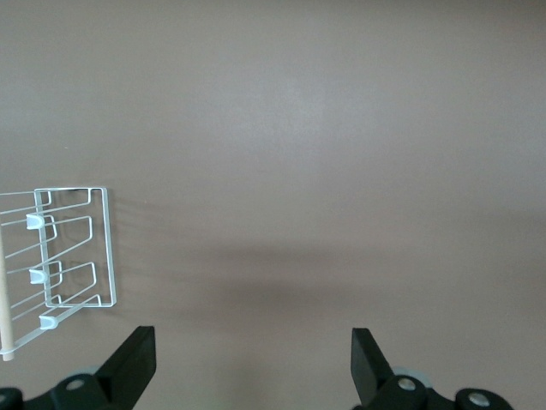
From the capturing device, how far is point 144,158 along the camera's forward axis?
0.604 metres

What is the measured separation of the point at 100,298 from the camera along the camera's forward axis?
2.085ft

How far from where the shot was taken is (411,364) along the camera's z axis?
61.8cm

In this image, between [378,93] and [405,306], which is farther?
[405,306]

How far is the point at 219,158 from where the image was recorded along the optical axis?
0.596 metres

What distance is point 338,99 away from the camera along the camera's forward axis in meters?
0.573

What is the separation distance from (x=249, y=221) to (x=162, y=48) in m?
0.339

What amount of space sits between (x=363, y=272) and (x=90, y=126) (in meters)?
0.562

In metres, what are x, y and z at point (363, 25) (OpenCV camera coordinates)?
(0.153, -0.302, 0.557)

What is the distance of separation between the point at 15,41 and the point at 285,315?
69.2 centimetres

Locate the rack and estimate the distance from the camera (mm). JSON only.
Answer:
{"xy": [73, 256], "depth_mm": 632}

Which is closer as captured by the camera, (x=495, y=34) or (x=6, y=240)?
(x=495, y=34)

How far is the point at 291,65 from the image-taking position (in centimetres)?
57.1

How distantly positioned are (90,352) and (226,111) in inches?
21.35

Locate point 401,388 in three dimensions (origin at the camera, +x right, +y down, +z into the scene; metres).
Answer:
(0.040, 0.057, 0.102)

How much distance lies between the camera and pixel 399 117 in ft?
1.870

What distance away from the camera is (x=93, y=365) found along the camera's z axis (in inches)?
25.79
